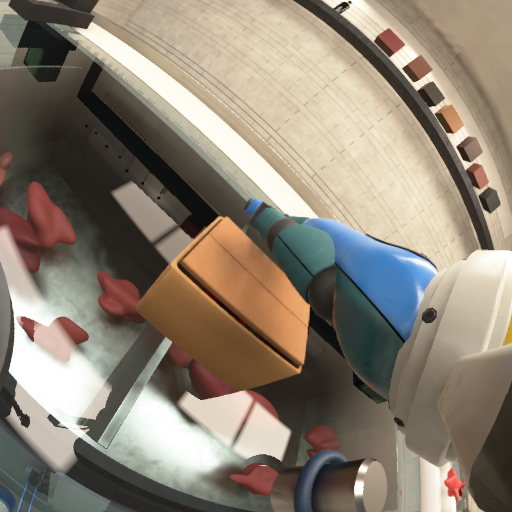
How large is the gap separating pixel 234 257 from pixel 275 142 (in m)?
2.454

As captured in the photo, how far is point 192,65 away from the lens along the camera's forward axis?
2.025 m

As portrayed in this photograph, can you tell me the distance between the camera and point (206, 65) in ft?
6.581

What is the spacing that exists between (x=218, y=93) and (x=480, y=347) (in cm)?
283.9

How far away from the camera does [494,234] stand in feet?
6.599

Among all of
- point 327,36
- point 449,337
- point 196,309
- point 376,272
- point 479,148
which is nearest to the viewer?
point 449,337

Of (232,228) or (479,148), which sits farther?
(479,148)

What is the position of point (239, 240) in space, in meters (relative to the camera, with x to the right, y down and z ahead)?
(-0.016, -0.015, 0.221)

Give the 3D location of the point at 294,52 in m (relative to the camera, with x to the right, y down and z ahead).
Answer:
(0.396, -2.095, 1.770)

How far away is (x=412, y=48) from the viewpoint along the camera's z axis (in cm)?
137.8

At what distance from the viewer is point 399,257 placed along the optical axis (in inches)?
2.53

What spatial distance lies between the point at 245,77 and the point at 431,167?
2.254m

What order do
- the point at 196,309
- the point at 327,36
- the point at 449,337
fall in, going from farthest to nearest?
1. the point at 327,36
2. the point at 196,309
3. the point at 449,337

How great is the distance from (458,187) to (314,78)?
6.356 ft

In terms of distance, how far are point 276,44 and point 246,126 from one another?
2.017 meters

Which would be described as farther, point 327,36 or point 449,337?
point 327,36

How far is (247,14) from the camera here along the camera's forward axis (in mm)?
1601

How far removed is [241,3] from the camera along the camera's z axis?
1526 millimetres

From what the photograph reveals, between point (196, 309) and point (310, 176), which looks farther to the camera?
point (310, 176)

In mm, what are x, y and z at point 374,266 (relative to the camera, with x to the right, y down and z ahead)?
(37, 3, 67)

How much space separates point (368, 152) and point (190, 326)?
257.1 cm

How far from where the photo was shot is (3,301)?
0.091m

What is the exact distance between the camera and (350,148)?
2156mm
